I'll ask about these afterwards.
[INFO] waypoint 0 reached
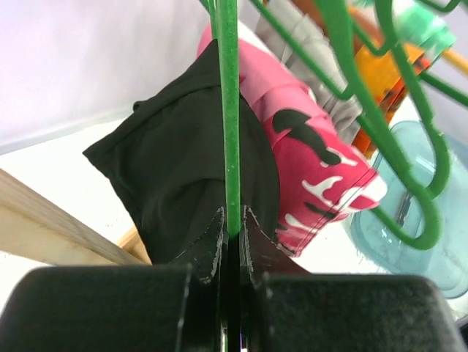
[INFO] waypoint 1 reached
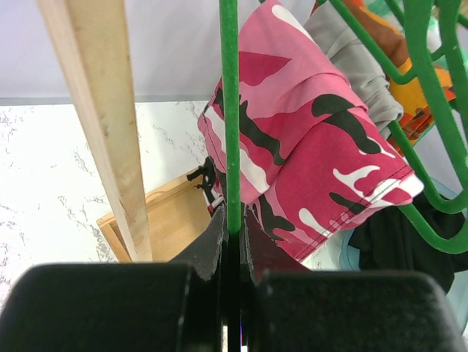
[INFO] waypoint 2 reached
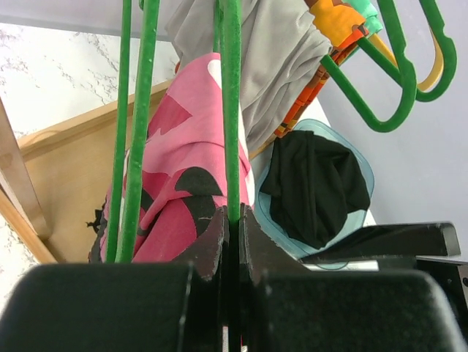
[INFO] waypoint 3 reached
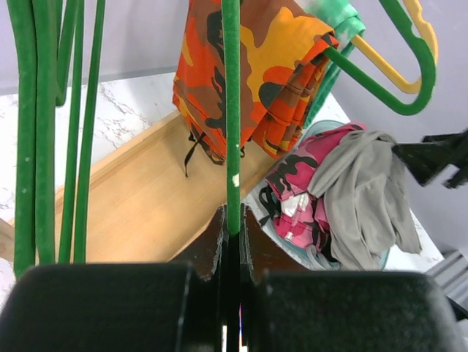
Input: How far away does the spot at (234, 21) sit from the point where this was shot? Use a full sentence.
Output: The distance between the lens and the spot at (234, 21) is 10.3 centimeters.
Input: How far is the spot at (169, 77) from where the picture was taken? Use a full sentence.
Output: The camera is separated from the spot at (169, 77) by 73.2 centimeters.
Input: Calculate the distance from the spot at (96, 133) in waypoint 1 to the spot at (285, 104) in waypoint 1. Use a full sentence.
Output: The real-world distance between the spot at (96, 133) in waypoint 1 and the spot at (285, 104) in waypoint 1 is approximately 21.8 centimeters.
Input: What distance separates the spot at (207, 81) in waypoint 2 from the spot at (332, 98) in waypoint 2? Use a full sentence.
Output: A string stretched from the spot at (207, 81) in waypoint 2 to the spot at (332, 98) in waypoint 2 would measure 76.6 centimeters.
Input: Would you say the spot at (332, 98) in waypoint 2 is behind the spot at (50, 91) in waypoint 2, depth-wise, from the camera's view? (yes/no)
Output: yes
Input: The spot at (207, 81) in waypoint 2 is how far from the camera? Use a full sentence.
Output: The z-distance from the camera to the spot at (207, 81) in waypoint 2 is 26.8 centimeters.
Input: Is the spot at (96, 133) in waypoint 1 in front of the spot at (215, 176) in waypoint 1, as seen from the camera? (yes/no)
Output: yes
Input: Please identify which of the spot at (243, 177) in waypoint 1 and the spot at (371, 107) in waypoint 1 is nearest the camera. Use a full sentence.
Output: Between the spot at (243, 177) in waypoint 1 and the spot at (371, 107) in waypoint 1, the one closer to the camera is the spot at (371, 107) in waypoint 1.
